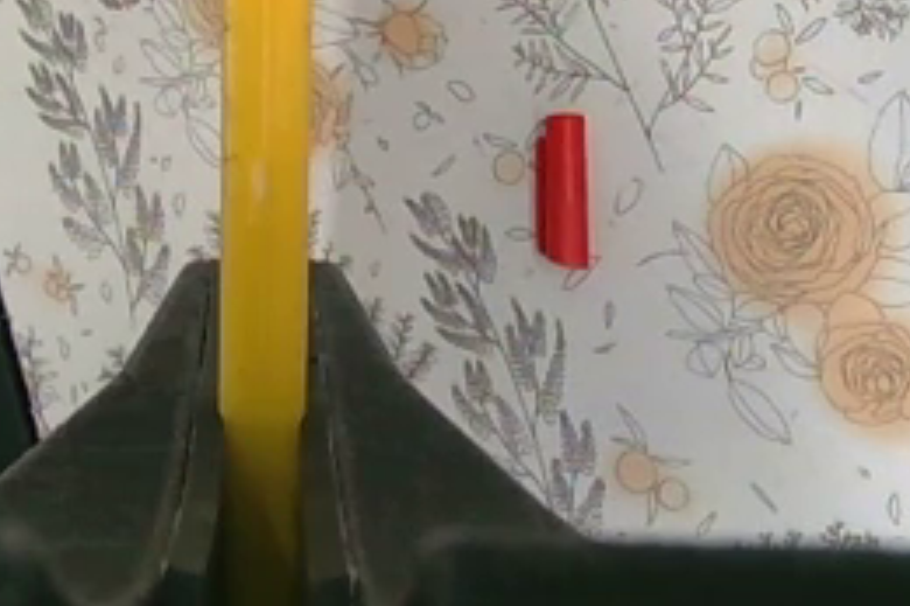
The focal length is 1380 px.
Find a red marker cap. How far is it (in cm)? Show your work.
Position in the image: (565, 145)
Opposite edges: (563, 113), (563, 264)
Size in the image = 264 − 113 = 151 px
True size ≈ 4.1 cm
Distance from the camera = focal length × true size ÷ size in the image = 1380 × 4.1 ÷ 151 = 37.5 cm
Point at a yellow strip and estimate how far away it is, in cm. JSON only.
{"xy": [285, 57], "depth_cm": 9.9}
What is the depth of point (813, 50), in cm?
36.1
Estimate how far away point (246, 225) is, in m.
0.101
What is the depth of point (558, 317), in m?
0.381
